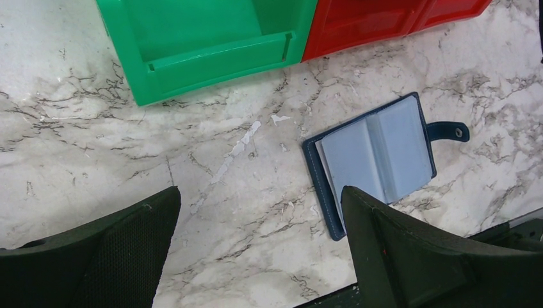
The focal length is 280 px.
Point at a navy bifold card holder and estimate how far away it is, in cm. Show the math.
Location: (370, 155)
Opposite edges: (367, 112), (405, 196)
Size in the image = √((405 - 367)² + (196 - 112)²) = 92 px
Physical size ≈ 9.9 cm
Depth = focal length · physical size / size in the image = 280 · 9.9 / 92 = 30.1 cm
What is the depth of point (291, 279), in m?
0.26
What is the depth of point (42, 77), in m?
0.17
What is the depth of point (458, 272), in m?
0.06
